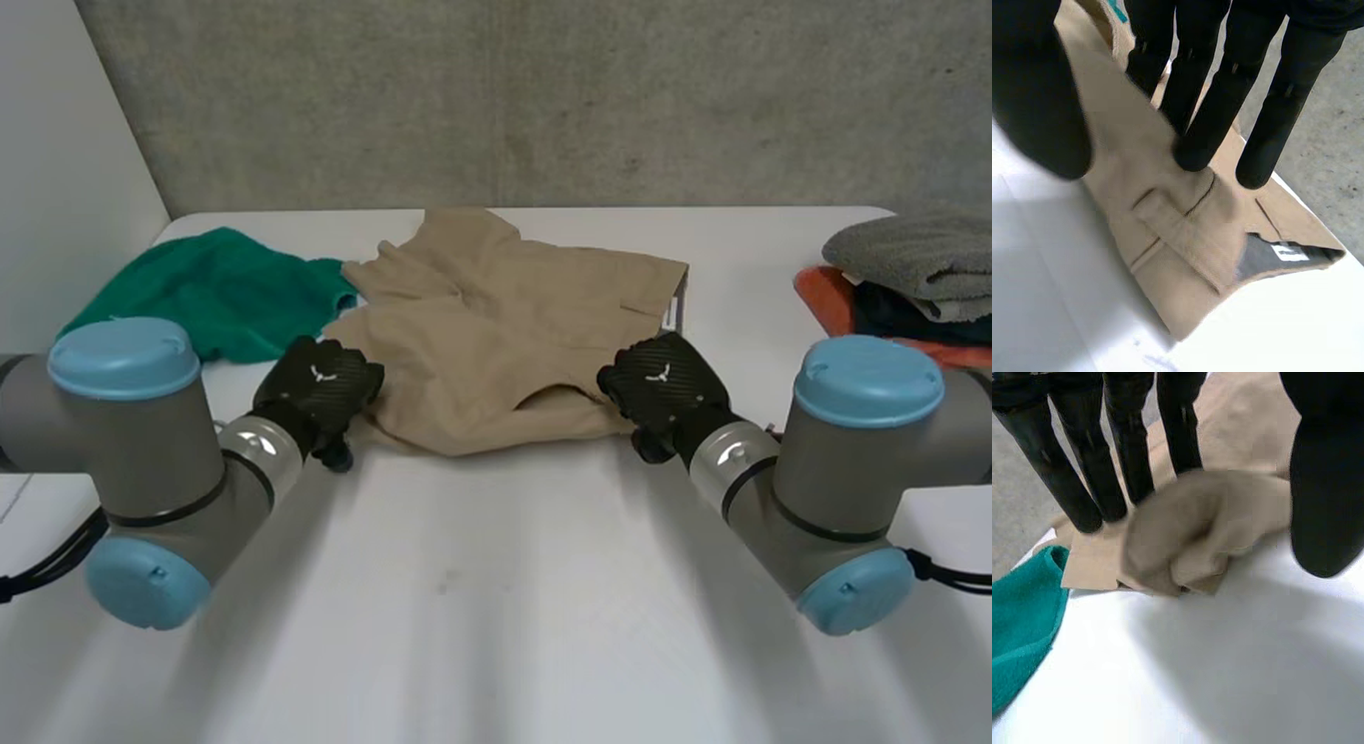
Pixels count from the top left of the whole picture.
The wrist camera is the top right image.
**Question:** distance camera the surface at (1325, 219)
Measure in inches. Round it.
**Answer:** 22 in

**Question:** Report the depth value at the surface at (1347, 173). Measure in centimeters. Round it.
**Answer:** 55 cm

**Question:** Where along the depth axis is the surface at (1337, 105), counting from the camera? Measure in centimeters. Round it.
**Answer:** 56 cm

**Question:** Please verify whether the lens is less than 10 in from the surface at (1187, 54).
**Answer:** Yes

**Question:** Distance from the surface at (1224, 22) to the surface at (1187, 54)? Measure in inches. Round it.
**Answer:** 24 in

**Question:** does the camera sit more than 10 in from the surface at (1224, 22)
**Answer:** Yes

